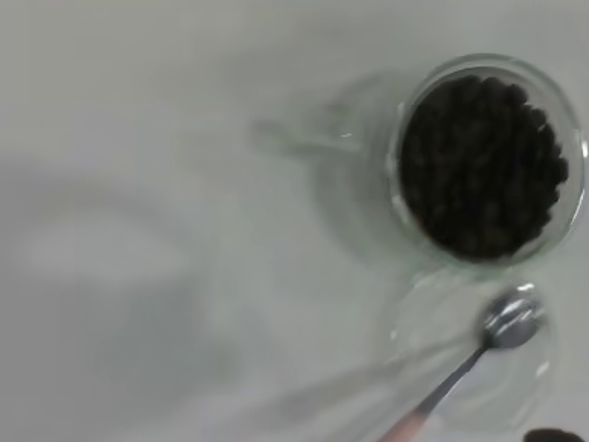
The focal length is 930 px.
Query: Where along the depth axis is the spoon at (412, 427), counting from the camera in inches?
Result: 17.4 inches
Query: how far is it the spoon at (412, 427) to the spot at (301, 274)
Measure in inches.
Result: 3.7 inches
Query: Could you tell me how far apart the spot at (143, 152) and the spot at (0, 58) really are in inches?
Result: 2.7 inches
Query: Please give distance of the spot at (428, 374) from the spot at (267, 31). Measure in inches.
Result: 7.0 inches
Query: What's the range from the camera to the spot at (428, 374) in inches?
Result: 17.5 inches
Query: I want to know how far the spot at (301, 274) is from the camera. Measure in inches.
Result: 17.1 inches
